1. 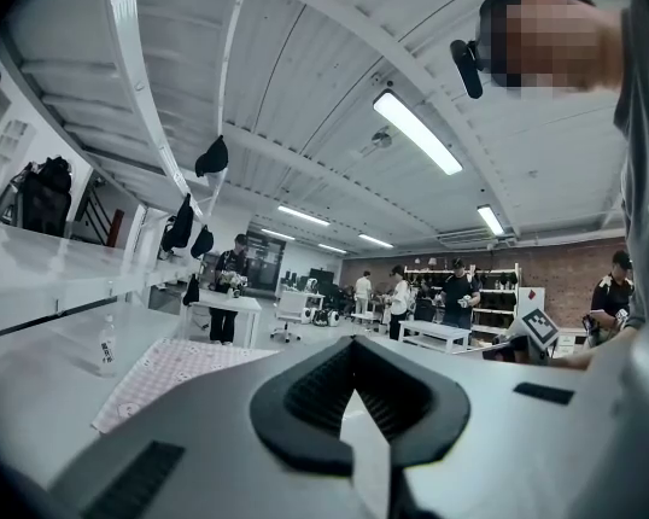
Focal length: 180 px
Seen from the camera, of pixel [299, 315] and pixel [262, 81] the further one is pixel [299, 315].
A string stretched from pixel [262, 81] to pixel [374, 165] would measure 5.7 ft.
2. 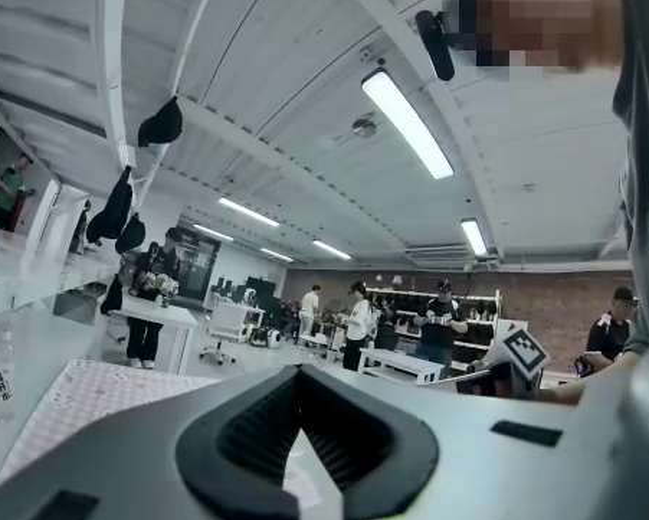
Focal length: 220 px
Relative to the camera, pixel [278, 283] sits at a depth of 16.1 ft.
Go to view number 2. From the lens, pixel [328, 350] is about 14.9 ft away.
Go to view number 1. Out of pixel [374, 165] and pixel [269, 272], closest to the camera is pixel [374, 165].
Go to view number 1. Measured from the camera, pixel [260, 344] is 8.7 ft away.
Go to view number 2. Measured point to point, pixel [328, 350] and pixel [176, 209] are 14.9 ft apart.
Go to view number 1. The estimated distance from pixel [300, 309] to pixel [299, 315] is 0.3 ft.
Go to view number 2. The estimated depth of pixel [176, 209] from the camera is 13.1 ft.
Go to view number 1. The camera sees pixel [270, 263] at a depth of 16.0 ft.
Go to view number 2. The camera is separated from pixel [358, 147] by 7.3 ft.
